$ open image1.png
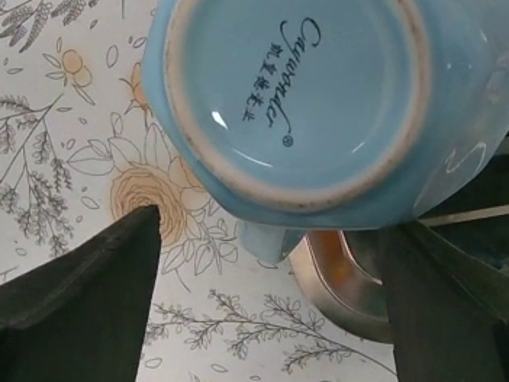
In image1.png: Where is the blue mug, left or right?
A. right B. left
A
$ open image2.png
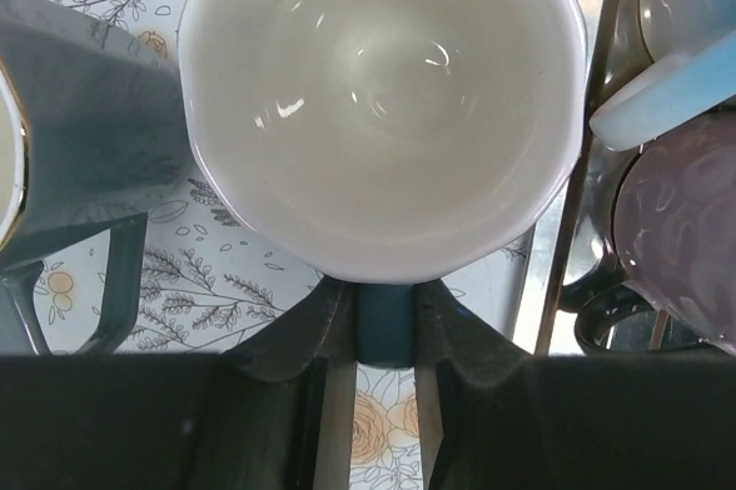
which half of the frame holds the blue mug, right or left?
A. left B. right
A
